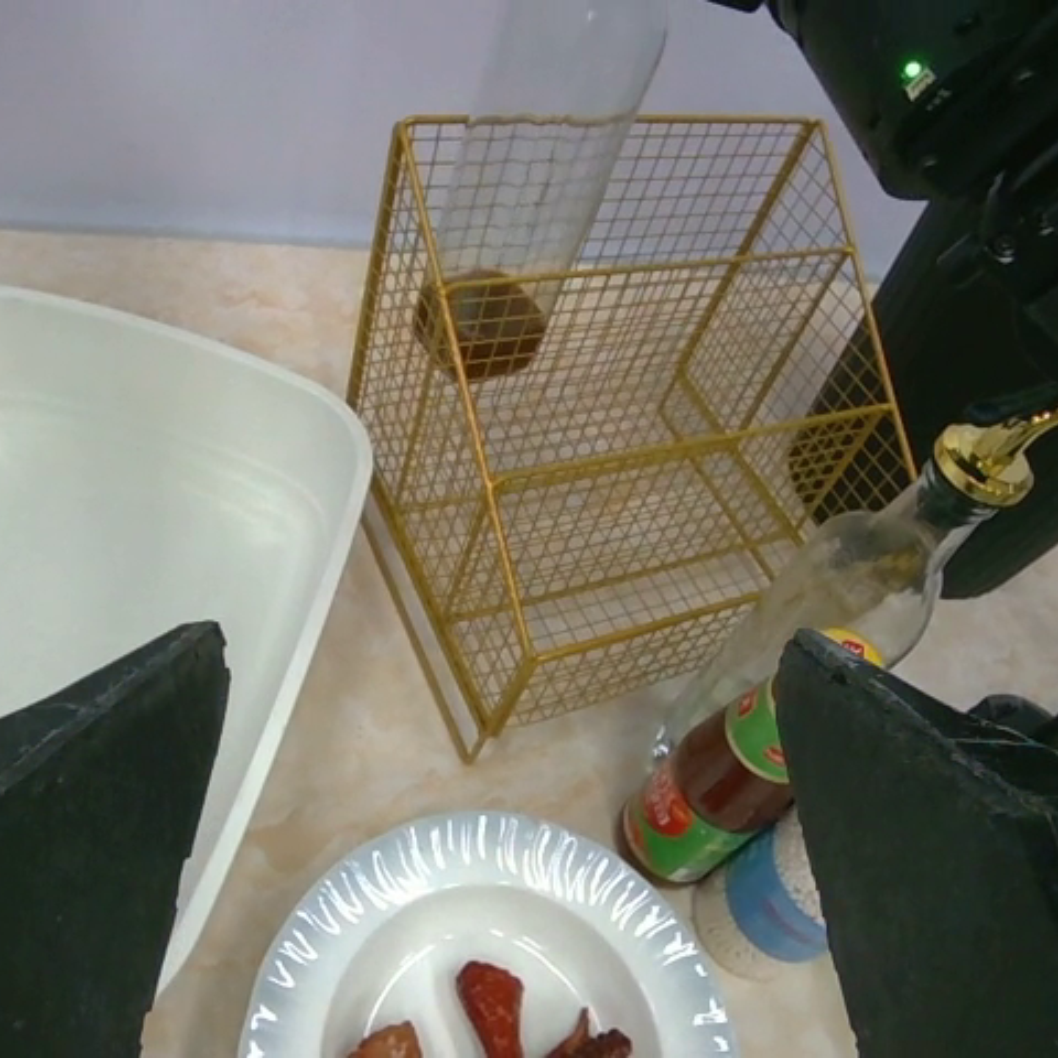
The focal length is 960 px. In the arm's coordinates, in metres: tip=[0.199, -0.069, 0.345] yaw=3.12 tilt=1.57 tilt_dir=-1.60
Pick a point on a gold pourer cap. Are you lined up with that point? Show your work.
Gold pourer cap: pixel (979, 457)
Where the gripper would land if lowered vertically: below the image
Error right in the image ≈ 0.191 m
Error up in the image ≈ 0.151 m
Image right, in the arm's axes = (cos(yaw), sin(yaw)) = (cos(3.12), sin(3.12)) = (-1.000, 0.022)
Image up, in the arm's axes = (-sin(yaw), cos(yaw)) = (-0.022, -1.000)
Move = error right * image right + error up * image up = 0.191 * (-1.000, 0.022) + 0.151 * (-0.022, -1.000) = (-0.194, -0.147) m
New position = tip + move = (0.199, -0.069) + (-0.194, -0.147) = (0.005, -0.216) m
Length of the move = sqrt((-0.194)^2 + (-0.147)^2) = 0.243 m
Lined up (within 0.02 m)? 0.243 >= 0.02, so no
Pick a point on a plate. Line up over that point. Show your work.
Plate: pixel (486, 887)
Where the gripper would land if lowered vertically: below the image
Error right in the image ≈ 0.068 m
Error up in the image ≈ 0.072 m
Image right, in the arm's axes = (cos(yaw), sin(yaw)) = (cos(3.12), sin(3.12)) = (-1.000, 0.022)
Image up, in the arm's axes = (-sin(yaw), cos(yaw)) = (-0.022, -1.000)
Move = error right * image right + error up * image up = 0.068 * (-1.000, 0.022) + 0.072 * (-0.022, -1.000) = (-0.070, -0.071) m
New position = tip + move = (0.199, -0.069) + (-0.070, -0.071) = (0.129, -0.140) m
Length of the move = sqrt((-0.070)^2 + (-0.071)^2) = 0.100 m
Lined up to begin with (within 0.02 m)? 0.100 >= 0.02, so no
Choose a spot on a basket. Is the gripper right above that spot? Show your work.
Basket: pixel (583, 589)
Where the gripper would land if lowered vertically: below the image
Error right in the image ≈ 0.135 m
Error up in the image ≈ 0.269 m
Image right, in the arm's axes = (cos(yaw), sin(yaw)) = (cos(3.12), sin(3.12)) = (-1.000, 0.022)
Image up, in the arm's axes = (-sin(yaw), cos(yaw)) = (-0.022, -1.000)
Move = error right * image right + error up * image up = 0.135 * (-1.000, 0.022) + 0.269 * (-0.022, -1.000) = (-0.141, -0.266) m
New position = tip + move = (0.199, -0.069) + (-0.141, -0.266) = (0.058, -0.335) m
Length of the move = sqrt((-0.141)^2 + (-0.266)^2) = 0.301 m
Lined up (within 0.02 m)? 0.301 >= 0.02, so no
